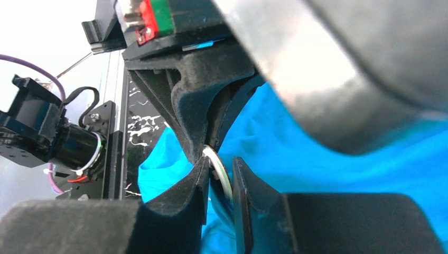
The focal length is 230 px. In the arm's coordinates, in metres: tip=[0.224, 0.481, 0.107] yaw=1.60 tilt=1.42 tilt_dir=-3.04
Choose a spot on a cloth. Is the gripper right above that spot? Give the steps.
Cloth: at (297, 166)
Where the gripper would land: (212, 156)
Error right in the image ≈ 0.042 m
Error up in the image ≈ 0.016 m, after correcting for the viewing angle (in raw pixels, the point is below the landing spot)
Image right, in the arm's axes = (cos(yaw), sin(yaw)) = (cos(1.60), sin(1.60)) = (-0.029, 1.000)
Image up, in the arm's axes = (-sin(yaw), cos(yaw)) = (-1.000, -0.029)
Move = error right × image right + error up × image up = 0.042 × (-0.029, 1.000) + 0.016 × (-1.000, -0.029) = (-0.017, 0.042) m
Goal = tip + move = (0.224, 0.481) + (-0.017, 0.042) = (0.207, 0.523) m
Distance to move = √((-0.017)² + 0.042²) = 0.045 m
Lined up (within 0.02 m)? 0.045 ≥ 0.02, so no
